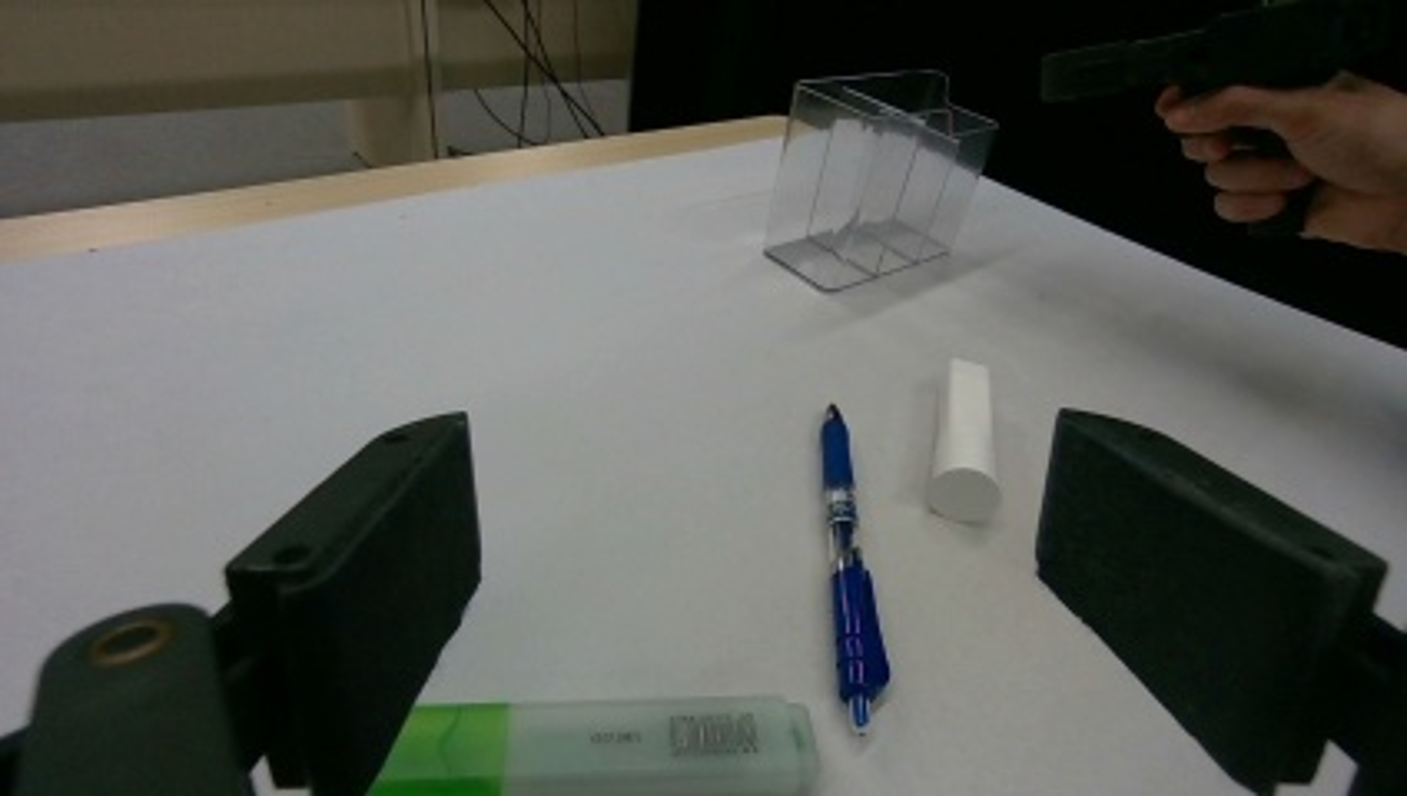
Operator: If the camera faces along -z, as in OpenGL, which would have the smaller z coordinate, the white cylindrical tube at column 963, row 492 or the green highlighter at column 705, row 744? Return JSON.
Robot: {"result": "the white cylindrical tube"}
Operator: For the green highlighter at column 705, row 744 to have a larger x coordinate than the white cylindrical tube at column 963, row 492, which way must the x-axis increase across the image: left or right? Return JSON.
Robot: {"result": "left"}
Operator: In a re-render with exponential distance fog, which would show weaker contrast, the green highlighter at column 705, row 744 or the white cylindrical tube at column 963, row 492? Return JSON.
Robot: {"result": "the white cylindrical tube"}
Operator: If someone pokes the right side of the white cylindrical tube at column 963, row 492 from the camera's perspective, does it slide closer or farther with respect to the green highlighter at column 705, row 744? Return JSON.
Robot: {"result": "closer"}
